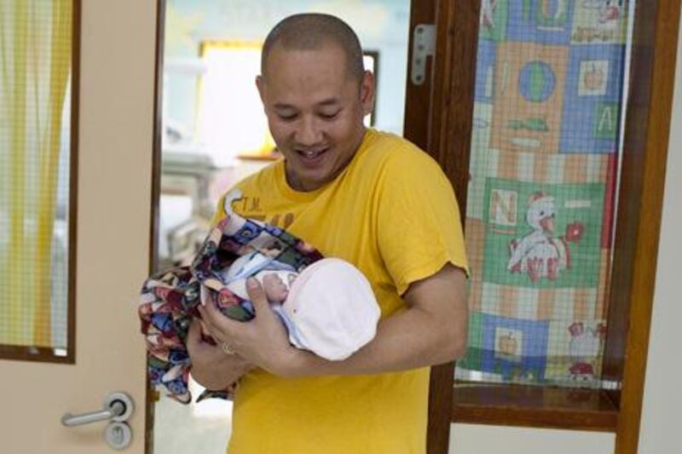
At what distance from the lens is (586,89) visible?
137 centimetres

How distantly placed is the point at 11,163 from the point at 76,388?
1.47 ft

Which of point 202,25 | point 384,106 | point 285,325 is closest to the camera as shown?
point 285,325

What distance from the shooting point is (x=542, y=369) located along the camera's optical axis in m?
1.45

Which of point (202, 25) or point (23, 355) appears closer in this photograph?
point (23, 355)

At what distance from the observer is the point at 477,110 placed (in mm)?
1374

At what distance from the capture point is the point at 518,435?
141cm

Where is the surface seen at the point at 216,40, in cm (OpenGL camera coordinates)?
(-95, 142, -589)

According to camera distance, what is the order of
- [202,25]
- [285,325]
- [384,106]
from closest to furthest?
[285,325], [384,106], [202,25]

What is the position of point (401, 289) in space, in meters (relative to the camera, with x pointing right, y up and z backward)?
(0.07, -0.07, -0.90)

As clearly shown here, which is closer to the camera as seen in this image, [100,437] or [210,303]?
[210,303]

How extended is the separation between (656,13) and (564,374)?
0.66 meters

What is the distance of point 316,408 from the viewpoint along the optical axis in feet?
3.31

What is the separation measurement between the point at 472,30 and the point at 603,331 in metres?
0.60

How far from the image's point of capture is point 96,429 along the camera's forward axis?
58.7 inches

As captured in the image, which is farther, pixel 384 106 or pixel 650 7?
pixel 384 106

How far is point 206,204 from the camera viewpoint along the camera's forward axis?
19.2 feet

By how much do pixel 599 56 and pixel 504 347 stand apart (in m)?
0.56

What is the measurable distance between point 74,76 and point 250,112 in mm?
4533

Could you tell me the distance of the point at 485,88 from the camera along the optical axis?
1.37 m

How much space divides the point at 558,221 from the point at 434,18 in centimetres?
43

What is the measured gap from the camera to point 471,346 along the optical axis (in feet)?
4.76

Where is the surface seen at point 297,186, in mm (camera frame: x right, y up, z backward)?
(-61, 56, -1080)
